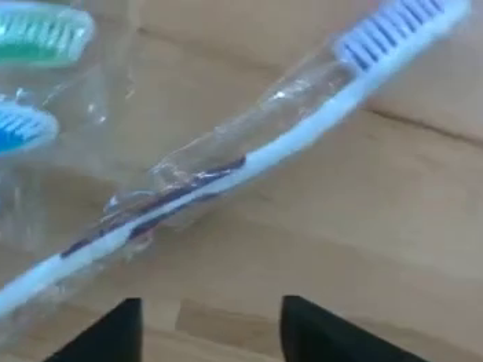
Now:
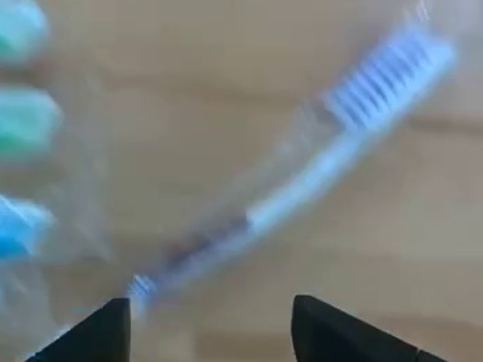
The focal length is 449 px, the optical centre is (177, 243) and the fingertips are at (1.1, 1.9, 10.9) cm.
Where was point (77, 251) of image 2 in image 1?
[77, 164]
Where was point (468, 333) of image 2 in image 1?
[445, 349]
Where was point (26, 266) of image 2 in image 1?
[27, 173]
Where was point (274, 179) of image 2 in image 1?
[277, 119]
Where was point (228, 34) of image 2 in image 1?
out of view
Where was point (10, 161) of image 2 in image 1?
[36, 74]
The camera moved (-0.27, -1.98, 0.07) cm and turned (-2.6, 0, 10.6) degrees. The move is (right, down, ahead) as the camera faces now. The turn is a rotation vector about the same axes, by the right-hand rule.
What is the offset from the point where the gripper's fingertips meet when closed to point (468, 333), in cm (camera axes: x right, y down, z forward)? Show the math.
In image 1: (445, 349)
Lens distortion: small
With the camera's turn undone = (445, 349) rotated by (2.6, 0, -10.6) degrees = (456, 277)
Shift in y = 277 - 333 = -56 px
Pixels from centre = 277 - 243 = 34 px
Depth = (focal length * move down - pixels from centre * move ahead) / shift = (449 * (-1.98) - 34 * 0.07) / (-56) = (-889.02 - 2.38) / (-56) = -891.4 / (-56) = 15.9 cm
Right of the camera: about 10.5 cm
Down from the camera: about 3.2 cm
Offset = (right, down, depth) - fingertips = (10.5, 3.2, 15.9) - (1.1, 1.9, 10.9) = (9.4, 1.3, 5.0) cm
Between the fingers? no
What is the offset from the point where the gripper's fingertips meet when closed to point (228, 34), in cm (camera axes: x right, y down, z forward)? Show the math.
In image 1: out of view, so can't triangulate
Depth by eye: about 11.9 cm
Right of the camera = (x - centre x) * depth / focal length = (228 - 177) * 11.9 / 449 = 1.4 cm
Down from the camera = (y - centre y) * depth / focal length = (34 - 243) * 11.9 / 449 = -5.5 cm
Offset = (right, down, depth) - fingertips = (1.4, -5.5, 11.9) - (1.1, 1.9, 10.9) = (0.3, -7.4, 1.0) cm
Between the fingers? no
